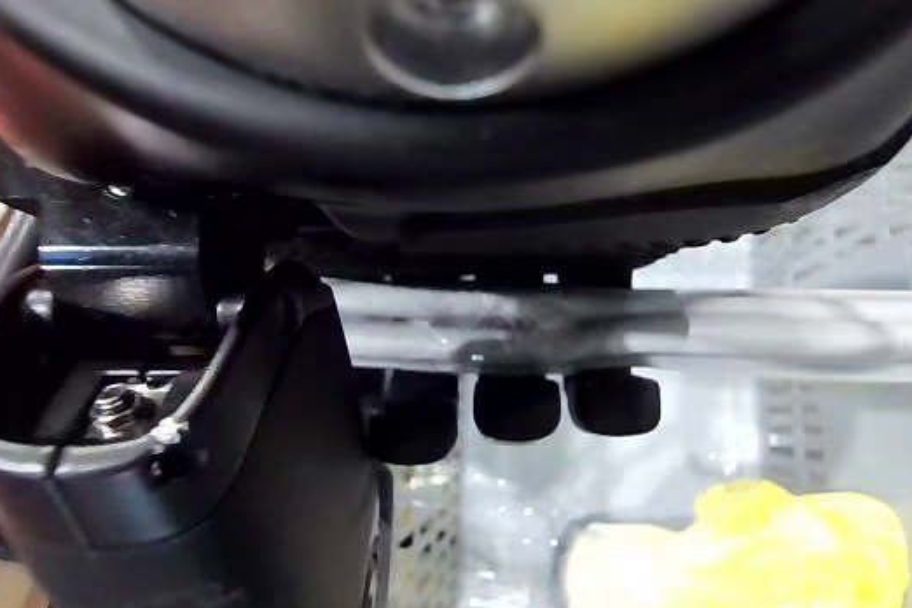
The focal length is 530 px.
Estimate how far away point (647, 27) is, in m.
0.046
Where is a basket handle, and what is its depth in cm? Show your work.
Position in the image: (750, 327)
Endpoints: (644, 365), (645, 290)
Span in the image = √((645 − 644)² + (365 − 290)²) = 75 px
Actual span ≈ 1.4 cm
Depth = focal length × actual span ÷ span in the image = 530 × 1.4 ÷ 75 = 9.9 cm
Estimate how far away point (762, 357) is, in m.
0.095
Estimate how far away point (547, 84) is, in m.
0.049
